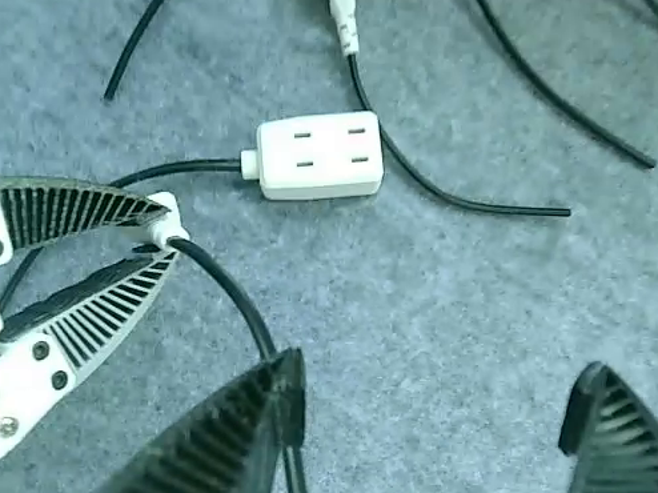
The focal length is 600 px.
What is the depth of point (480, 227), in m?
0.262
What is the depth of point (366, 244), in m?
0.257
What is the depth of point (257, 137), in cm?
24.0
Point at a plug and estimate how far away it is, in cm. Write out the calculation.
Pixel: (324, 155)
Edges: (241, 162), (382, 152)
Apparent span = sqrt((382 - 241)^2 + (162 - 152)^2) = 141 px
Physical span ≈ 5.7 cm
Distance = focal length * physical span / apparent span = 600 * 5.7 / 141 = 24.3 cm
